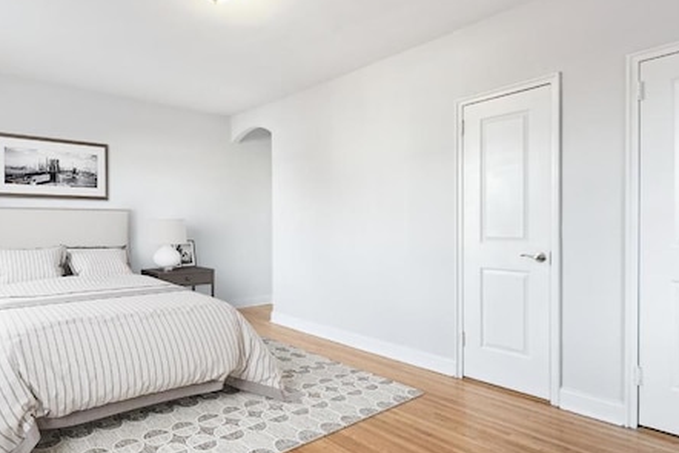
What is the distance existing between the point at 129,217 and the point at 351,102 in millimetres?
2750

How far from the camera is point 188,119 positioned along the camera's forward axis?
5.43m

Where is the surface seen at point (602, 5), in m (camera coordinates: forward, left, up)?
(2.88, -1.50, 1.28)

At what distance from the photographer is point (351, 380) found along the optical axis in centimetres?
330

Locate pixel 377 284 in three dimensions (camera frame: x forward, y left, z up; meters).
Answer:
(4.12, -0.31, -0.52)

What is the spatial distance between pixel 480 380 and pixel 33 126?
15.3ft

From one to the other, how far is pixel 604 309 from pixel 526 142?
1143 mm

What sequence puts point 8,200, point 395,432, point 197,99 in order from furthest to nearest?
1. point 197,99
2. point 8,200
3. point 395,432

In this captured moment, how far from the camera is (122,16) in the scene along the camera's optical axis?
298 centimetres

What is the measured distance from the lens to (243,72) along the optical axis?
166 inches

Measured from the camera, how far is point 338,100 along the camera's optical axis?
4.44 m

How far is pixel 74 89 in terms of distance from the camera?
447 cm

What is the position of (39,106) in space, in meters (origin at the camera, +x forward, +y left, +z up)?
(4.23, 3.03, 1.21)

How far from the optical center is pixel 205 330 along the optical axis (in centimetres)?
272

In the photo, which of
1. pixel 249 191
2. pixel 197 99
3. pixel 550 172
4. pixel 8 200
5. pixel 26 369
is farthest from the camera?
pixel 249 191

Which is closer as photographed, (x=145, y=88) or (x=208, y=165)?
(x=145, y=88)

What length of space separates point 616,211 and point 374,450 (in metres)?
1.93

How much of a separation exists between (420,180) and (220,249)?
3.05 meters

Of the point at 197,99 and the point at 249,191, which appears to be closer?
the point at 197,99

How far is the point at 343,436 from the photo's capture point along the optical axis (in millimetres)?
2430

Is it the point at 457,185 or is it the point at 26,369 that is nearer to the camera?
the point at 26,369

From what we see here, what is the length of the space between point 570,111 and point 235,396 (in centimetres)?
276

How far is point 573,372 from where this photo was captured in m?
2.97
